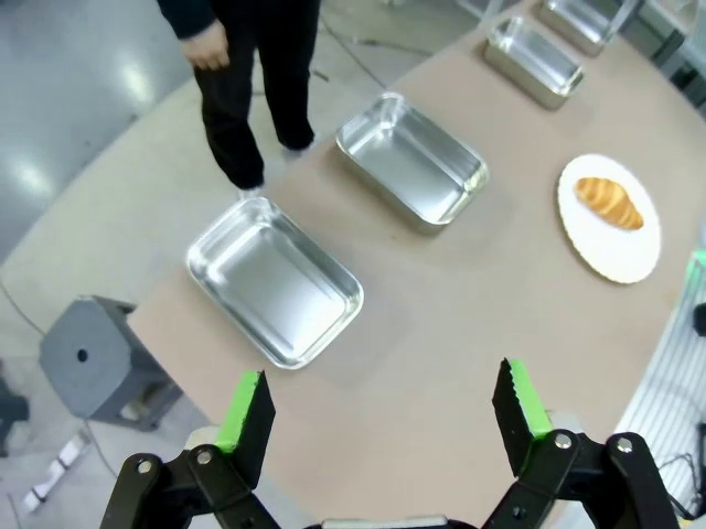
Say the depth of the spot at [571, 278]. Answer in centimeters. approximately 52.4 cm
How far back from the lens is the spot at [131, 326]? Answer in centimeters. approximately 45.1 cm
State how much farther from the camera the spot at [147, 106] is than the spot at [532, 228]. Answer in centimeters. approximately 104.4 cm
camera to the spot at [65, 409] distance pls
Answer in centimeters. approximately 119.3 cm
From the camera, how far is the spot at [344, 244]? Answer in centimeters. approximately 50.6 cm
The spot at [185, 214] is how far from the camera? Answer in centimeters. approximately 146.0 cm
